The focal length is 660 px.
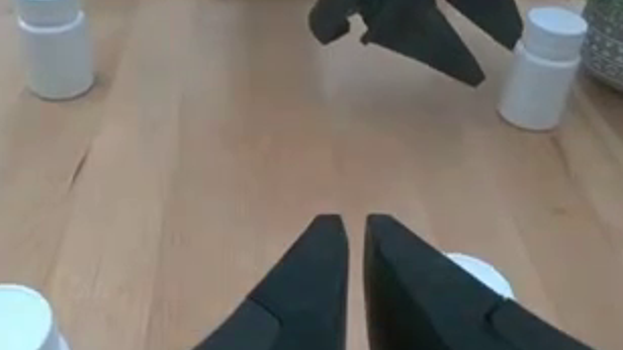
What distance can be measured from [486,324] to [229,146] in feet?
1.08

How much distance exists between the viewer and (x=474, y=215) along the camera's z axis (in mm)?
359

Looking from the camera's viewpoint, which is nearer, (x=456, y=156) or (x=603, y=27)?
(x=456, y=156)

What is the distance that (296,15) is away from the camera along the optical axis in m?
0.53

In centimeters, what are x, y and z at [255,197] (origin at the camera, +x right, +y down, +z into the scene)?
(-3.0, 1.2, 35.8)

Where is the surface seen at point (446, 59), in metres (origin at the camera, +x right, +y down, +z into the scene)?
(0.086, -0.074, 0.418)

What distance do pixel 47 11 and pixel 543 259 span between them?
30.8 cm

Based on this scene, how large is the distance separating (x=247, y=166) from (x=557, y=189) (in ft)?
0.59

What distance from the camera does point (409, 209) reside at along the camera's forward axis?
36.0 cm

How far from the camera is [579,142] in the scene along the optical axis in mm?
420

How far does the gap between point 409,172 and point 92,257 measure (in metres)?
0.18

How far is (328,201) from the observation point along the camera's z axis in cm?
36.1

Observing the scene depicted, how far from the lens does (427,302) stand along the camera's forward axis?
7.5 centimetres

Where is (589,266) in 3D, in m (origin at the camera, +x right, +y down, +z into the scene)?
(0.141, 0.046, 0.337)

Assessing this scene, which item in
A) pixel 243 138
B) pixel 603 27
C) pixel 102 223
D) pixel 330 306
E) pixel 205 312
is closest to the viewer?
pixel 330 306

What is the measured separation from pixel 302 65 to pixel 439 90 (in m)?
0.10

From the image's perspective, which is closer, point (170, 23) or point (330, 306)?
point (330, 306)

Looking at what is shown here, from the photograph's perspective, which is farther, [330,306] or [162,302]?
[162,302]

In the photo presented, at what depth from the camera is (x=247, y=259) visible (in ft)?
1.06

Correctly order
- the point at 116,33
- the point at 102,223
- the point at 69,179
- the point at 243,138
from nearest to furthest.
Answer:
the point at 102,223
the point at 69,179
the point at 243,138
the point at 116,33

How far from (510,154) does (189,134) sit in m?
0.20

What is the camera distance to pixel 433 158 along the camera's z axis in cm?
39.6

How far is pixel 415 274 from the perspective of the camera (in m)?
0.08
